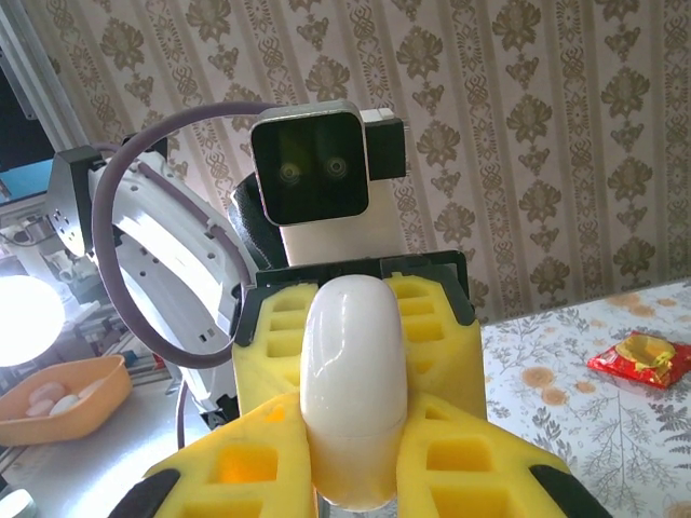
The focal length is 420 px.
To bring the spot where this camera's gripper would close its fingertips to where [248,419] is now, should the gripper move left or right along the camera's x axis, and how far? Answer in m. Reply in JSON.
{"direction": "left", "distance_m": 0.020}

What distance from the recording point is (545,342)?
600 mm

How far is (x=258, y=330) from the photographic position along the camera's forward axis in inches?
5.11

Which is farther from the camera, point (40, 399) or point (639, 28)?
point (40, 399)

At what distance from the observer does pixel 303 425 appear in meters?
0.08

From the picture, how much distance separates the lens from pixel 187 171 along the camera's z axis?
698 mm

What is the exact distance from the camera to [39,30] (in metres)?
0.63

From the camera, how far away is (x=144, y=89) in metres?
0.65

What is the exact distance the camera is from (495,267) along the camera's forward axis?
2.409 ft

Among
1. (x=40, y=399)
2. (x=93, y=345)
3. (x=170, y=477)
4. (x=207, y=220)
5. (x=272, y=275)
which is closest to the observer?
(x=170, y=477)

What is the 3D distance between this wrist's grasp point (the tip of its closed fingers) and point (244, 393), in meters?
0.04

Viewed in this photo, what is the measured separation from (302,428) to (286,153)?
0.344 ft

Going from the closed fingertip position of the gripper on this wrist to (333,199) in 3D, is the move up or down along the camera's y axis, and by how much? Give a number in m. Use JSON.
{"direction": "up", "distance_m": 0.059}

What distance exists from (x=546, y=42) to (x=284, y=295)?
0.64 m

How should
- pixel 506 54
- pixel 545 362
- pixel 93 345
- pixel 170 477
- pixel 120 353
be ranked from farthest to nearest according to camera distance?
1. pixel 93 345
2. pixel 120 353
3. pixel 506 54
4. pixel 545 362
5. pixel 170 477

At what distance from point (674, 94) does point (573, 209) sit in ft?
0.70

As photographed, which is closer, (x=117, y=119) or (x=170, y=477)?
(x=170, y=477)

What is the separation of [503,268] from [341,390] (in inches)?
28.13

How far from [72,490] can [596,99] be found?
95.6cm

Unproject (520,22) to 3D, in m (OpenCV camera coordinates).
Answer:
(0.248, -0.340, 0.600)

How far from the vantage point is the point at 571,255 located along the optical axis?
0.72m

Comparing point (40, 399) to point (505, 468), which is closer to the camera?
point (505, 468)

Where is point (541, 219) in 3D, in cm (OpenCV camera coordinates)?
(32.2, -6.5, 70.1)

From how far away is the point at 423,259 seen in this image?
18.2 centimetres

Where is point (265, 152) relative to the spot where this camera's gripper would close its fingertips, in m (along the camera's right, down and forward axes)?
(-0.032, -0.074, 0.060)

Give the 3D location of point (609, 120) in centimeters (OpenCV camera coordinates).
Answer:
(40.1, -21.3, 64.1)

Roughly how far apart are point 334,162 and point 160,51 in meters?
0.62
